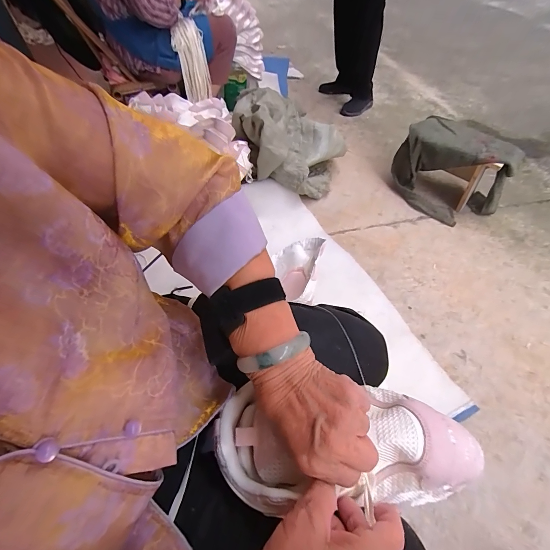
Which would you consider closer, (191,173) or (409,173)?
(191,173)

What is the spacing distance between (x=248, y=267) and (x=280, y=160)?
35.69 inches

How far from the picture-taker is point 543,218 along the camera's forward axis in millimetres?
1234

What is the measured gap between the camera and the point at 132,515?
19.1cm

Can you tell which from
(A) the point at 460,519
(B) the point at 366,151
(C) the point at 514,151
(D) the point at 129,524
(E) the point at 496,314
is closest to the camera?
(D) the point at 129,524

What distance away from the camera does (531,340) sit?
0.875m

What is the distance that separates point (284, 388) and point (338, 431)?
0.161 ft

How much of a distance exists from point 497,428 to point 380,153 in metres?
1.216

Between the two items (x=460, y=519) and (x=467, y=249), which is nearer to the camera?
(x=460, y=519)

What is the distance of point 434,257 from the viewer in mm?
1041

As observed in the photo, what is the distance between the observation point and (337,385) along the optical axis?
0.746 ft

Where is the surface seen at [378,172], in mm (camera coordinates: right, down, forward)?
(480, -478, 1344)

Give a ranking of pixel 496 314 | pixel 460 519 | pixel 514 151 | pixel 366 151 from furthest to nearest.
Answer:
pixel 366 151
pixel 514 151
pixel 496 314
pixel 460 519

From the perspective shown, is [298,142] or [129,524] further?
[298,142]

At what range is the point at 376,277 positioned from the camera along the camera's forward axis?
3.228 ft

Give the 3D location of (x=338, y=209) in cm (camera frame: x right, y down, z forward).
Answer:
(25.9, -27.0, 118.4)

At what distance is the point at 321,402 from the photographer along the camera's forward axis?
0.725ft

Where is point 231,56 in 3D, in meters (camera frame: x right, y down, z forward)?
(-0.183, -0.915, 1.209)

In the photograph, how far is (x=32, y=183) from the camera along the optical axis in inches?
6.07

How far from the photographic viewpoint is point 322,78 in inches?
78.96

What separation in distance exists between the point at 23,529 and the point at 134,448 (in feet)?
0.193

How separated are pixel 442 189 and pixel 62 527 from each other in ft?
5.304

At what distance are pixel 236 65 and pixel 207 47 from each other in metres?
0.246
